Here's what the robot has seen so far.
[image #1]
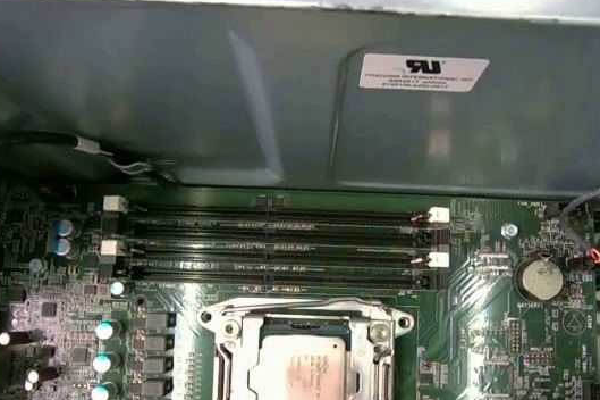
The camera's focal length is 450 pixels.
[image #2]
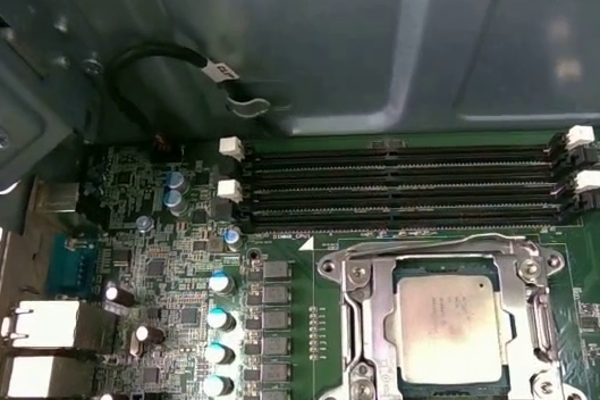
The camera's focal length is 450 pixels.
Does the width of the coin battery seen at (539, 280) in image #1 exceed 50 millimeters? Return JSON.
{"result": false}
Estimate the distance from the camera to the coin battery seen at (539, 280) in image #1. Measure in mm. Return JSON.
{"result_mm": 214}
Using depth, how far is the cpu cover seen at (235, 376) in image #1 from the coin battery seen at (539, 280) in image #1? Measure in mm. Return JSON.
{"result_mm": 151}
